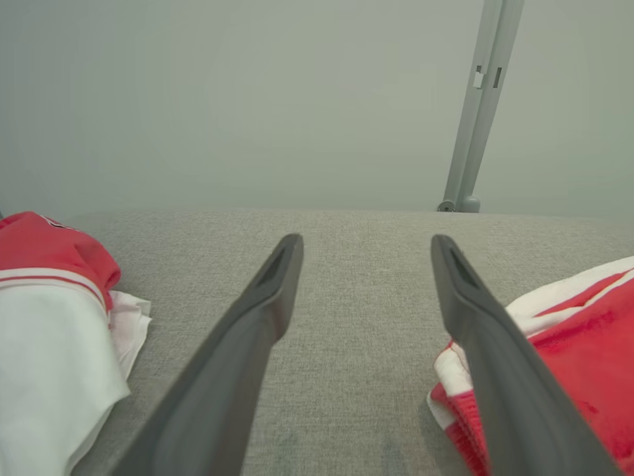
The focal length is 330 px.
Question: Is it the case that pixel (471,208) lies farther from the camera than pixel (402,249)? (Y/N)
Answer: Y.

Question: How far back from the lens is pixel (42,46) in centimeters?
Answer: About 55.4 centimeters.

Question: depth from camera for pixel (371,274)
Report lengths in centimeters.
Answer: About 26.0 centimeters.

Question: Between pixel (331,158) and pixel (10,156), how far is it in centimeters?
Answer: About 62.8 centimeters.

Question: please estimate depth for pixel (331,158)
Report lengths in centimeters.
Answer: About 62.6 centimeters.

Question: 30 centimeters — is pixel (10,156) closer than that to the camera? (Y/N)
Answer: N.

Question: How much distance separates the camera from pixel (574,195) in centimeters?
Answer: About 63.6 centimeters.

